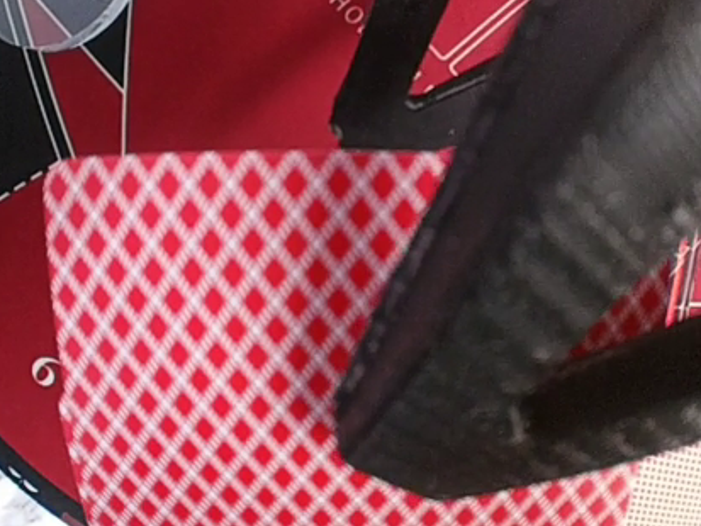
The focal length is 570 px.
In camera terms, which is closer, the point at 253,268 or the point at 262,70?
the point at 253,268

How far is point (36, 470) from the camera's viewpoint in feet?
0.612

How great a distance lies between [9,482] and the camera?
0.624 ft

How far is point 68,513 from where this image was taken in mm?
190

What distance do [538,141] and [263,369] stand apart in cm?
3.7

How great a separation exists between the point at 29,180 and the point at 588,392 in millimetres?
180

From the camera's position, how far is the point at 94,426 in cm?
5.7

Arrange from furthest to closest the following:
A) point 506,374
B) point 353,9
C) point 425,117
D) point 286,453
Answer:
point 353,9 → point 425,117 → point 286,453 → point 506,374

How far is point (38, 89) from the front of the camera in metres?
0.161

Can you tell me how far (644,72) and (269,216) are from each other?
0.118 ft

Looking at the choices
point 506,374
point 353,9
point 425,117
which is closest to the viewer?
point 506,374

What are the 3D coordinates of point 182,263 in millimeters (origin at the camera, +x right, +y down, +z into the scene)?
(-16, 0, 52)

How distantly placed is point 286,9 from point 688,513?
0.801ft

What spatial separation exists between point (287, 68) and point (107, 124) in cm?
5.9

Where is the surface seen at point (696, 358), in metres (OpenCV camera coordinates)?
(0.027, 0.008, 0.039)

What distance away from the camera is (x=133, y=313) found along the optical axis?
0.054 meters

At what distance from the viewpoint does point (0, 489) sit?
7.51 inches

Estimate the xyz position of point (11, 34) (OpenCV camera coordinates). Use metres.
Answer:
(-0.108, -0.072, 0.150)

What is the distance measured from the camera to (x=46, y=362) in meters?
0.178

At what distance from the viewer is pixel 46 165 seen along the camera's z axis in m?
0.166

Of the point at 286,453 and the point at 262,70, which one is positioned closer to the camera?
the point at 286,453

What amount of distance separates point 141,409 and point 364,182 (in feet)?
0.107

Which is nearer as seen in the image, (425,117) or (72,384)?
(72,384)
